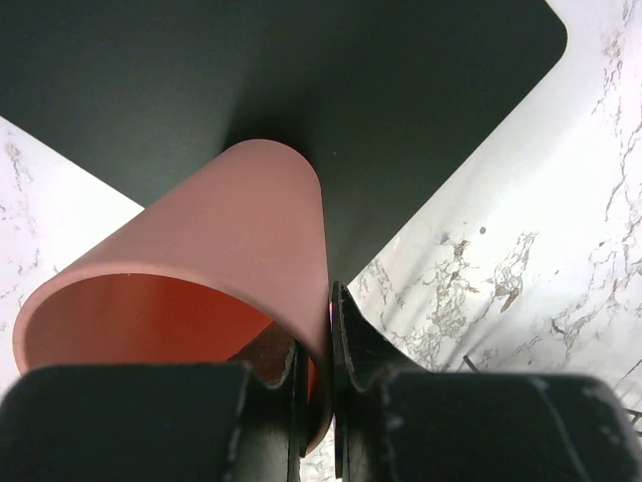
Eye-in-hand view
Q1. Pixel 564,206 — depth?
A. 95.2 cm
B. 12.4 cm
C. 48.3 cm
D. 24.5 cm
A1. D.

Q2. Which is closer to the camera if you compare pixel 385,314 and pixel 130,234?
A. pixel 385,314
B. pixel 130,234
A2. B.

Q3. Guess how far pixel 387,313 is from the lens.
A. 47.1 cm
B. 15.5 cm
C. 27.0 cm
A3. C.

